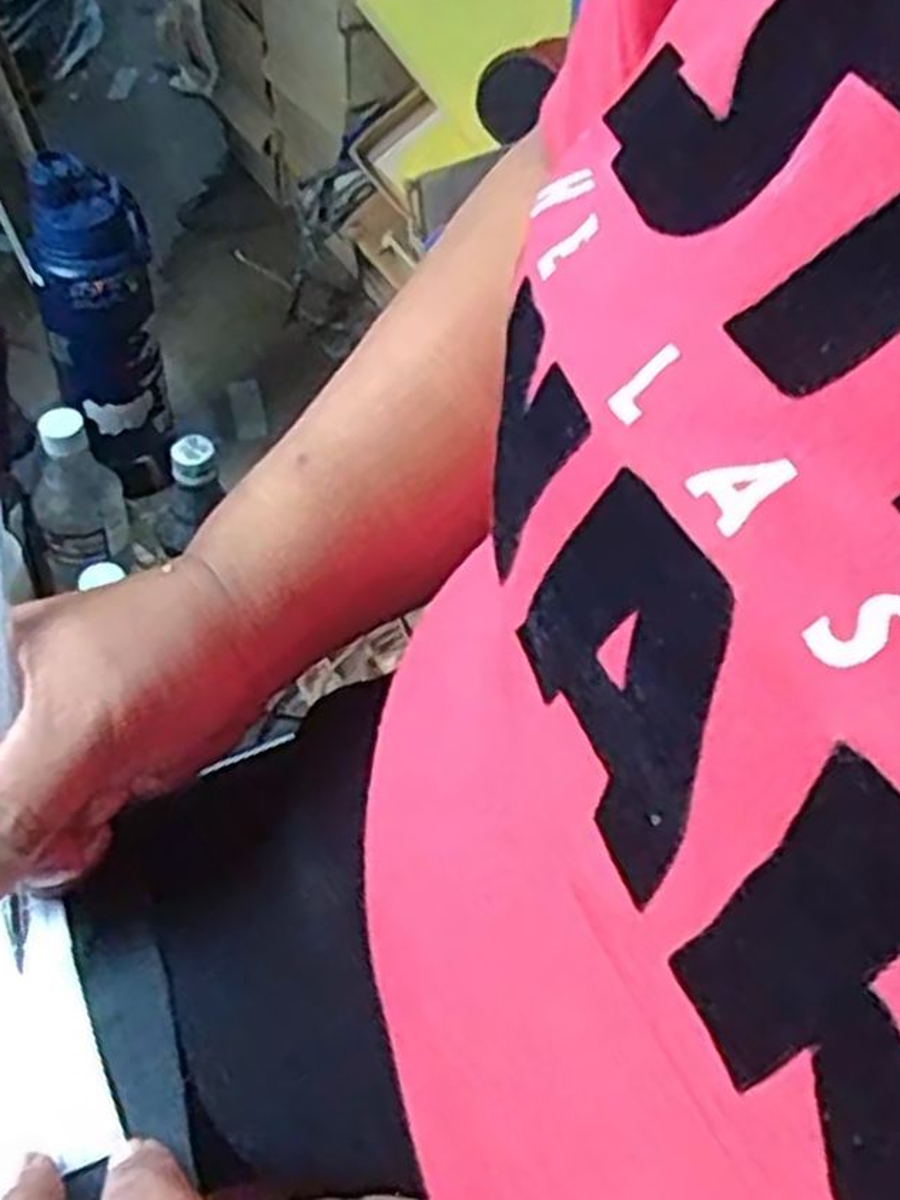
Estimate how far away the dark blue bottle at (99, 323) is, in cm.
91.5
